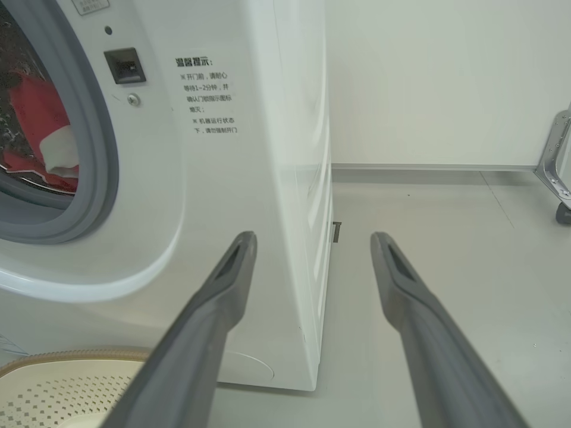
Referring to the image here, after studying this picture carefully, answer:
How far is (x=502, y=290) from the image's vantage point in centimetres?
54.2

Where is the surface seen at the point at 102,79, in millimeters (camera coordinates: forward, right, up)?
(209, -124, 92)

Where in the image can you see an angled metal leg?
(557,160)

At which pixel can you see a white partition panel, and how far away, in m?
(456, 84), 0.669 m

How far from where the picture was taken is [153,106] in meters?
0.212

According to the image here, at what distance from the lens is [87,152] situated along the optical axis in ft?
0.793

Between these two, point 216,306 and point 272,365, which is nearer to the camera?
point 216,306

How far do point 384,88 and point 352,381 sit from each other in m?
0.639

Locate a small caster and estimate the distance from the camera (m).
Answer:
[566,213], 0.645 m

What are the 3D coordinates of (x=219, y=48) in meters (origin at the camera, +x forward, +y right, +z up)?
(0.170, -0.037, 0.092)

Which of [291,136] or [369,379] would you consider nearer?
[291,136]

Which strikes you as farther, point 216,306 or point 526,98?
point 526,98

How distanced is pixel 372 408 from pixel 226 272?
442mm

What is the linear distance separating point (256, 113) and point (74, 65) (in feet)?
0.426

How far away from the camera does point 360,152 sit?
0.818 m

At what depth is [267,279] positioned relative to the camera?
0.912ft

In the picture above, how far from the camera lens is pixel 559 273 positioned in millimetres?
554

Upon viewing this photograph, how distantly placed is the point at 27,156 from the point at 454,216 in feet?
2.807

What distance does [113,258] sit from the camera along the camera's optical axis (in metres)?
0.321

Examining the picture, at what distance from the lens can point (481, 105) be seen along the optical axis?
2.246ft
